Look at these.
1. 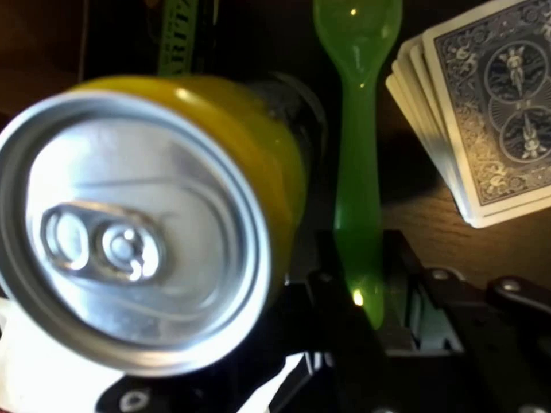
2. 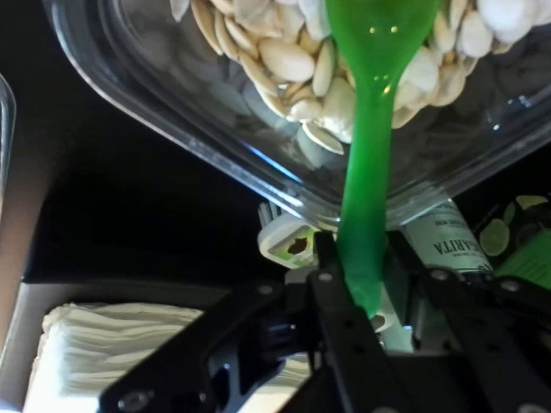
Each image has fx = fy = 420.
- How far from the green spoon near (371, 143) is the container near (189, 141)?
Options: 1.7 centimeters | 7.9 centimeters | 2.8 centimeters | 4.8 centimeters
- 7.9 centimeters
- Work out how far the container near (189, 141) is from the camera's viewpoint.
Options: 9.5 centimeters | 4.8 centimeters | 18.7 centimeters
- 18.7 centimeters
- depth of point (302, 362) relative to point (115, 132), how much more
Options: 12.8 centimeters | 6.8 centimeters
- 6.8 centimeters
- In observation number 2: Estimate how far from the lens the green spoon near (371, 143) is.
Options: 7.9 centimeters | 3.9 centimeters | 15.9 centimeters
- 15.9 centimeters
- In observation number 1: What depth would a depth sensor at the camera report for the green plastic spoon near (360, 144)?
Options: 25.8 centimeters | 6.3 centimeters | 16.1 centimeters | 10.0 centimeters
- 16.1 centimeters
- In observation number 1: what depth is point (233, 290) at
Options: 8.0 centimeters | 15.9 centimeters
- 8.0 centimeters
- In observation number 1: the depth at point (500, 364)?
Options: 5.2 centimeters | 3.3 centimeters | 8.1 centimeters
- 8.1 centimeters
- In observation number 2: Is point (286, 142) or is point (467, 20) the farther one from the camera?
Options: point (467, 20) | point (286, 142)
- point (286, 142)
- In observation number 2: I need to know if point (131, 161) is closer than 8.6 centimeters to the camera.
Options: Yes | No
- No
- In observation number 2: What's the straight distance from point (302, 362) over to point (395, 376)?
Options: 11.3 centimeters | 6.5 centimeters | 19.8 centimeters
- 19.8 centimeters
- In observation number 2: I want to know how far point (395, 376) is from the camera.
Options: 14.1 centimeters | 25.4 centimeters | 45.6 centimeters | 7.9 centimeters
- 7.9 centimeters
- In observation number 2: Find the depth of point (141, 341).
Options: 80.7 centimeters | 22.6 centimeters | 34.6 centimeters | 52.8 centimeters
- 22.6 centimeters
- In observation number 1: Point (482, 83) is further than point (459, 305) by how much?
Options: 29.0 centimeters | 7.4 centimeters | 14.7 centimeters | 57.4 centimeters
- 7.4 centimeters
